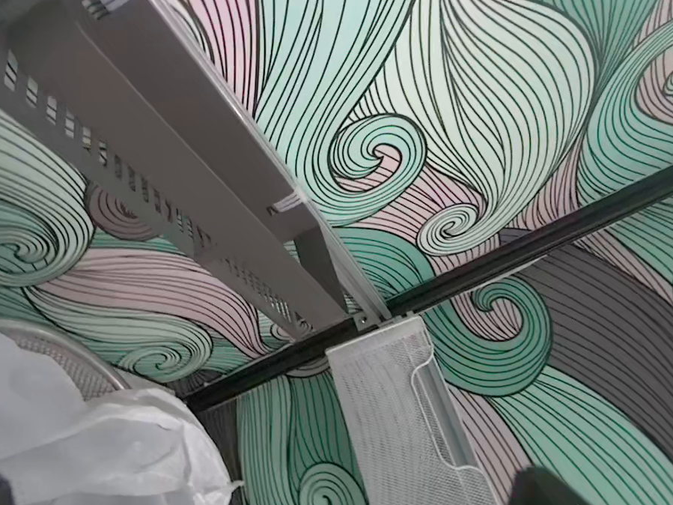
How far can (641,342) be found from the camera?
776 mm

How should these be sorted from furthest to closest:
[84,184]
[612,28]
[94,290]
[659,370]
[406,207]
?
[659,370], [406,207], [94,290], [612,28], [84,184]

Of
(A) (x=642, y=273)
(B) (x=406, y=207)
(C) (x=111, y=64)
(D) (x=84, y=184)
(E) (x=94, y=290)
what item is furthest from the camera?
(A) (x=642, y=273)

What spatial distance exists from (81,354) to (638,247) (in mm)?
798

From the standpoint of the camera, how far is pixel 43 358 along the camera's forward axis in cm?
27.2

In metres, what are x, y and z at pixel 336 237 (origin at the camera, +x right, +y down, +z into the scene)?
(-0.005, -0.021, 0.680)

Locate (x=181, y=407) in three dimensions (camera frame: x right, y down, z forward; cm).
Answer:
(-10.8, 9.9, 34.3)

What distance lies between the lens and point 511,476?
29.91 inches

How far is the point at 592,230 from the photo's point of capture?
84.5 cm

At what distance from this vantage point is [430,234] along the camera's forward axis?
2.524 feet

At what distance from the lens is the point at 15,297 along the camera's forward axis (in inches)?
22.77

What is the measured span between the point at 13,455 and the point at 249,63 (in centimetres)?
33.7

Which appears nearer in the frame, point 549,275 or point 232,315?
point 232,315

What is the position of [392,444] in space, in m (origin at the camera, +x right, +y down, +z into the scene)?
(0.070, 0.246, 0.746)

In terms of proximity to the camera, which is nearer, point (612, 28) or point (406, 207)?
point (612, 28)

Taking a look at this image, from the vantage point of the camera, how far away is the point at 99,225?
0.542m

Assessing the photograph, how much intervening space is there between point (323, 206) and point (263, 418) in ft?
1.408

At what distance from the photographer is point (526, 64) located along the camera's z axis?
0.566 metres

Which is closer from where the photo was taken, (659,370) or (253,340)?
(659,370)

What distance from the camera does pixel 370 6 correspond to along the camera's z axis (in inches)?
17.38

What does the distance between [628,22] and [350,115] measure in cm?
30.9

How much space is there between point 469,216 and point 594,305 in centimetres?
22.1

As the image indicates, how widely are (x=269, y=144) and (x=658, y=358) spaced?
601 millimetres
